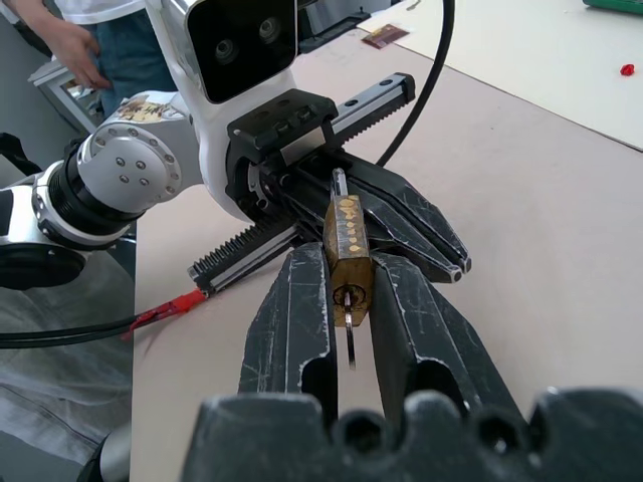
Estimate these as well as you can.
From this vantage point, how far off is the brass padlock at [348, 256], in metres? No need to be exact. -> 0.09 m
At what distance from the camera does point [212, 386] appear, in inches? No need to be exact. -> 10 in
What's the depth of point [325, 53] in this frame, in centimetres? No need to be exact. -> 63 cm
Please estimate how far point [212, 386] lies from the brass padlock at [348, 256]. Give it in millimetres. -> 206 mm
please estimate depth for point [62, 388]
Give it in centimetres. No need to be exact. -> 60 cm
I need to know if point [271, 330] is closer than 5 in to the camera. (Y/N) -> Y
